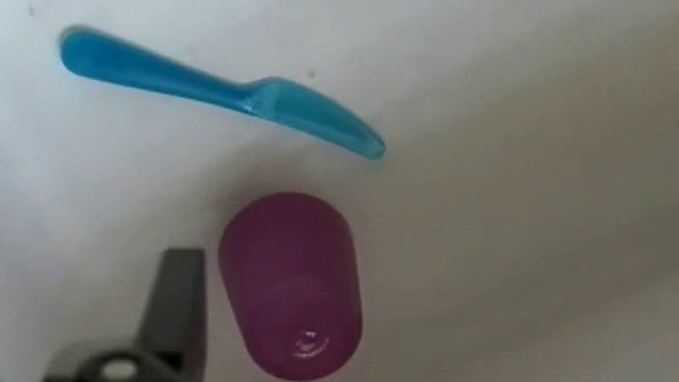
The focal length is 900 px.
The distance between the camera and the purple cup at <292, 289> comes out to 43.8 cm.
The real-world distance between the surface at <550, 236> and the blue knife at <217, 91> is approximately 21.5 cm.
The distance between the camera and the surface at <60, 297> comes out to 49.5 cm.
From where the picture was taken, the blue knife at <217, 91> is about 46.1 cm away.
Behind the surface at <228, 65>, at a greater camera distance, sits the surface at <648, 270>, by 10.0 cm.
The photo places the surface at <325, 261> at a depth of 45.7 cm.
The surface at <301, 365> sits 44.3 cm from the camera.
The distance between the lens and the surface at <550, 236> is 53.6 cm.
